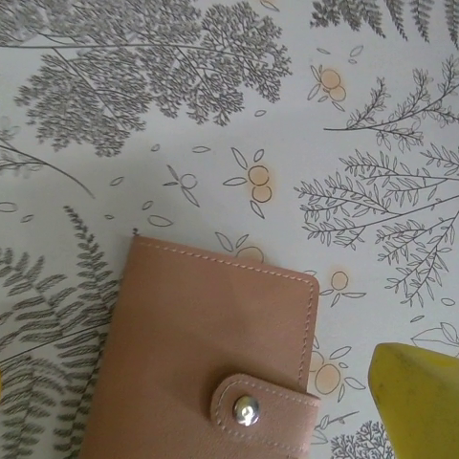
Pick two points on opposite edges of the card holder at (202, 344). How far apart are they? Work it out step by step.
True span ≈ 7.7 cm
Opposite edges: (106, 346), (308, 393)
Span in the image = sqrt((308 - 106)^2 + (393 - 346)^2) = 207 px
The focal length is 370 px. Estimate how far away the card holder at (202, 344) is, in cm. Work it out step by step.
Distance from the camera = focal length * true span / span in the image = 370 * 7.7 / 207 = 13.8 cm
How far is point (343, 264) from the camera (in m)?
0.17
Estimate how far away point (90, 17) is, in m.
0.16
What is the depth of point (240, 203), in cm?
16.0
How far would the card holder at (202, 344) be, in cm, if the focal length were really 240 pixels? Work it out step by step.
Distance from the camera = focal length * true span / span in the image = 240 * 7.7 / 207 = 8.9 cm
